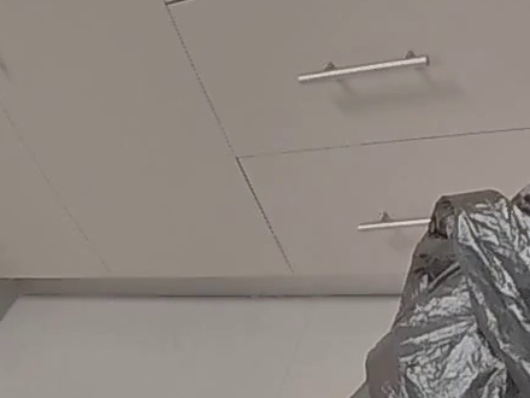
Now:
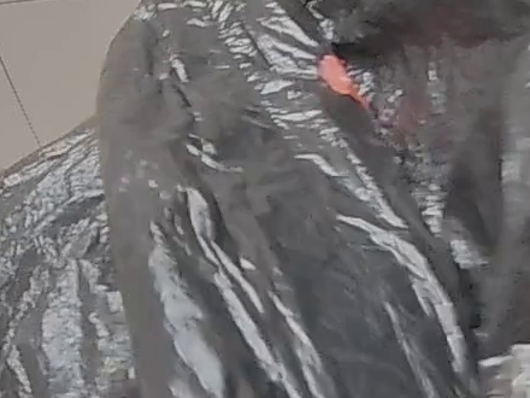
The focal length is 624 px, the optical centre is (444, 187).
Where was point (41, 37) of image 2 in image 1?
[289, 181]
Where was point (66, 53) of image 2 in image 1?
[310, 192]
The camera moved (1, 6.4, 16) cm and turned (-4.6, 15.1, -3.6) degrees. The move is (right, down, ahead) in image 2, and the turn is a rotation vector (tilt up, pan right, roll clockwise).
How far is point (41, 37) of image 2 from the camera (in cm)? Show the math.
Match in image 1: (289, 181)
Lens distortion: too large to triangulate
Depth ≈ 57.0 cm
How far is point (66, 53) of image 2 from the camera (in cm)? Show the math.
Match in image 1: (310, 192)
Lens distortion: too large to triangulate
Depth ≈ 58.5 cm
